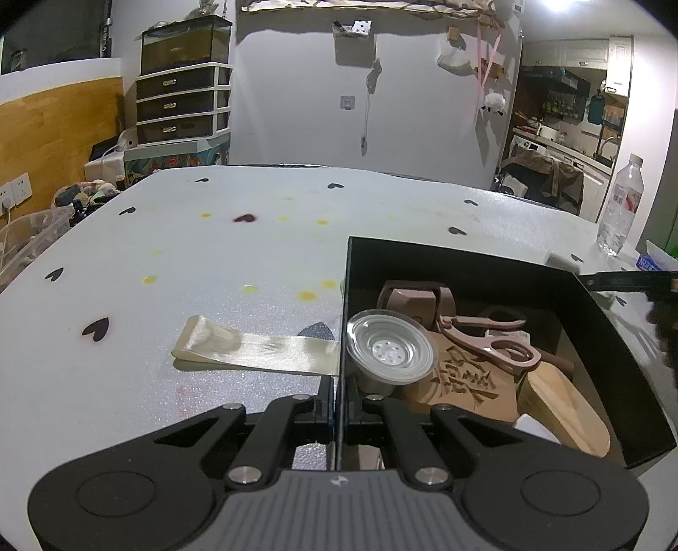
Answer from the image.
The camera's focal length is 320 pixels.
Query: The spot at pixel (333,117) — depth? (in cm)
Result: 107.8 centimeters.
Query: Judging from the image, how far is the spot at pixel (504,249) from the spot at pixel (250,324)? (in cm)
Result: 35.0 centimeters.
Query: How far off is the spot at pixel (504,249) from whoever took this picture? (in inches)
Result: 15.5 inches.
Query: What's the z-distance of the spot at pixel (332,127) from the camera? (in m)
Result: 1.103 meters.
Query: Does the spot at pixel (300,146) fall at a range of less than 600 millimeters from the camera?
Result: Nope.
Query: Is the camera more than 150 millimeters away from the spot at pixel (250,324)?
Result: Yep.
